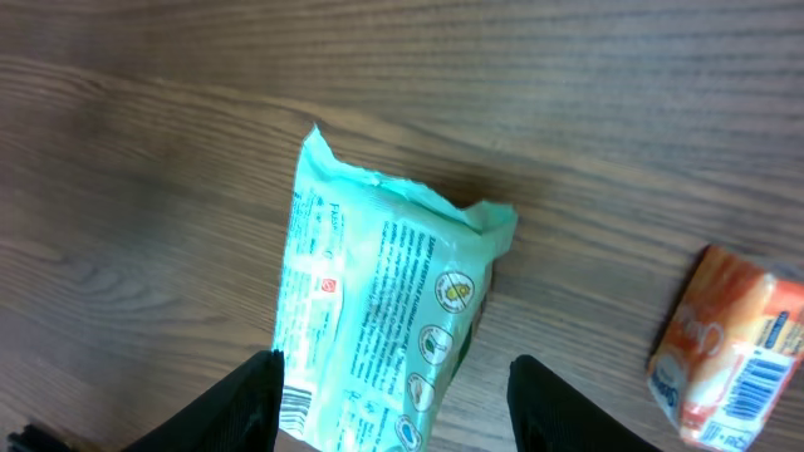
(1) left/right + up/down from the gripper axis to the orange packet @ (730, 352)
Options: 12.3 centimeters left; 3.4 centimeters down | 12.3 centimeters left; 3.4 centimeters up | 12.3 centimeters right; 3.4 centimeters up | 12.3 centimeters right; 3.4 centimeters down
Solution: 12.3 centimeters right; 3.4 centimeters down
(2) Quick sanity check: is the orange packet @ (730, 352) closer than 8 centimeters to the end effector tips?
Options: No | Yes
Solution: No
